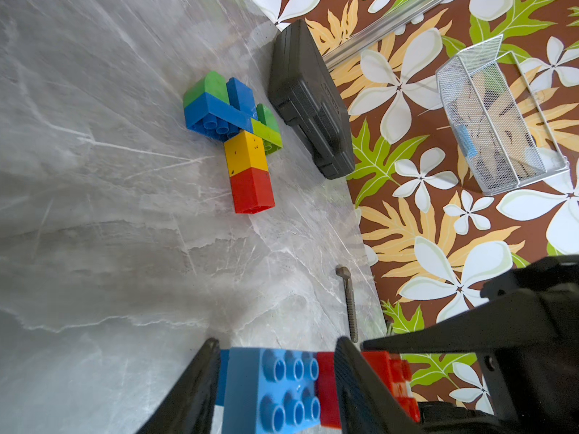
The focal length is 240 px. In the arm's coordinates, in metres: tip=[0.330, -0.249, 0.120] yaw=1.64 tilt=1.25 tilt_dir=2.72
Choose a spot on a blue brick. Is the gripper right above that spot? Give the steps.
Blue brick: at (270, 403)
Going straight down, the gripper lands at: (249, 353)
Gap right in the image ≈ 0.008 m
Gap up in the image ≈ -0.016 m
Image right, in the arm's axes = (cos(yaw), sin(yaw)) = (cos(1.64), sin(1.64)) = (-0.069, 0.998)
Image up, in the arm's axes = (-sin(yaw), cos(yaw)) = (-0.998, -0.069)
Move = gap right × image right + gap up × image up = 0.008 × (-0.069, 0.998) + (-0.016) × (-0.998, -0.069) = (0.015, 0.009) m
New position = tip + move = (0.330, -0.249) + (0.015, 0.009) = (0.345, -0.240) m
Distance to move = √(0.015² + 0.009²) = 0.017 m
Lined up (within 0.02 m)? 0.017 < 0.02, so yes
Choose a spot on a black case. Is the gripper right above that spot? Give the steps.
Black case: at (304, 94)
Going straight down, the gripper lands at: (249, 353)
Gap right in the image ≈ 0.129 m
Gap up in the image ≈ 0.332 m
Image right, in the arm's axes = (cos(yaw), sin(yaw)) = (cos(1.64), sin(1.64)) = (-0.069, 0.998)
Image up, in the arm's axes = (-sin(yaw), cos(yaw)) = (-0.998, -0.069)
Move = gap right × image right + gap up × image up = 0.129 × (-0.069, 0.998) + 0.332 × (-0.998, -0.069) = (-0.340, 0.106) m
New position = tip + move = (0.330, -0.249) + (-0.340, 0.106) = (-0.010, -0.143) m
Distance to move = √((-0.340)² + 0.106²) = 0.356 m
Lined up (within 0.02 m)? 0.356 ≥ 0.02, so no
